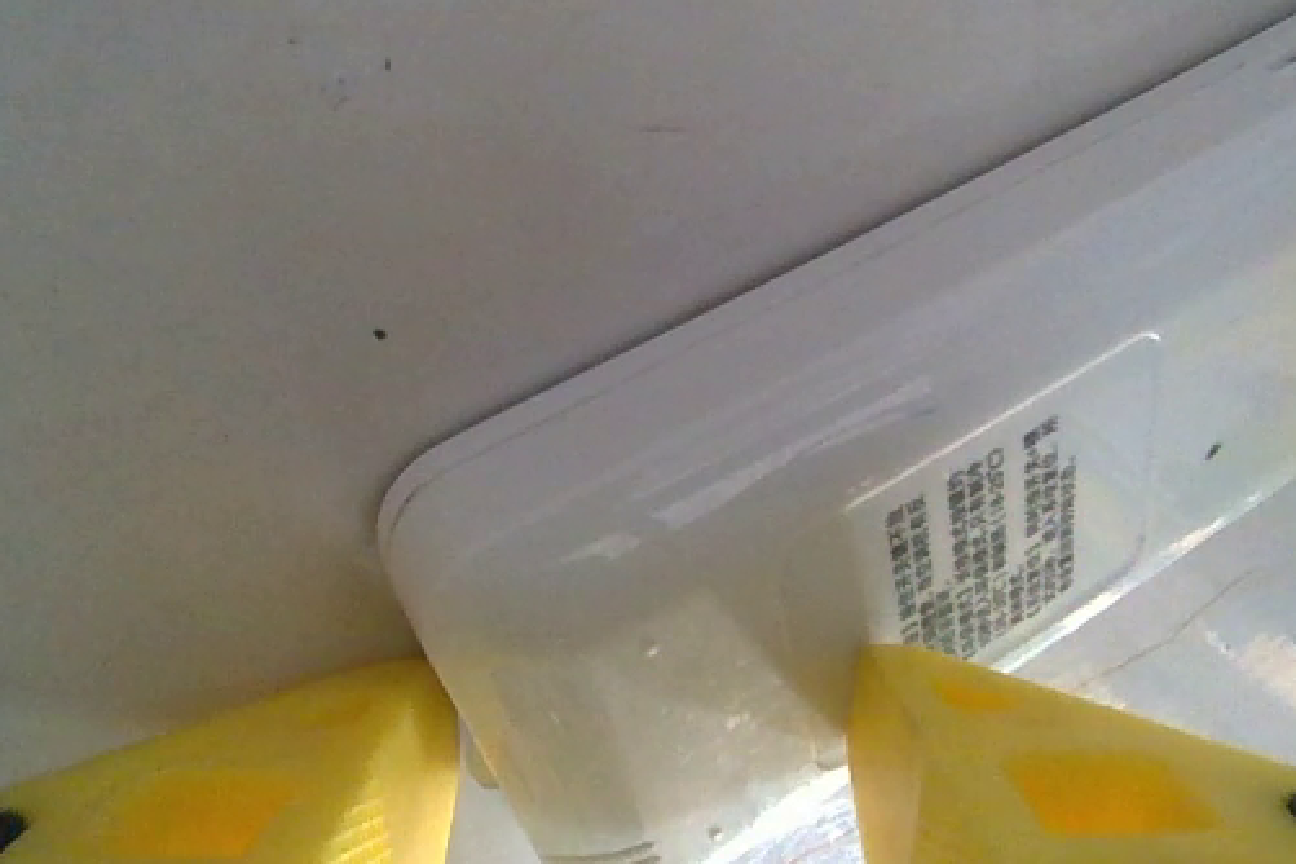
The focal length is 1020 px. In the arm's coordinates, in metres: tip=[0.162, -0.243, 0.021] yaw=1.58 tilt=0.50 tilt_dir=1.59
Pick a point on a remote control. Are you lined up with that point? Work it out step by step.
Remote control: pixel (891, 477)
Spot straight below the gripper: (649, 698)
Gap right in the picture ≈ 0.018 m
Gap up in the picture ≈ 0.024 m
Picture right, in the arm's axes = (cos(yaw), sin(yaw)) = (cos(1.58), sin(1.58)) = (-0.009, 1.000)
Picture up, in the arm's axes = (-sin(yaw), cos(yaw)) = (-1.000, -0.009)
Move = gap right · picture right + gap up · picture up = 0.018 · (-0.009, 1.000) + 0.024 · (-1.000, -0.009) = (-0.024, 0.018) m
Goal = tip + move = (0.162, -0.243) + (-0.024, 0.018) = (0.138, -0.225) m
Distance to move = √((-0.024)² + 0.018²) = 0.030 m
Lined up (within 0.02 m)? 0.030 ≥ 0.02, so no
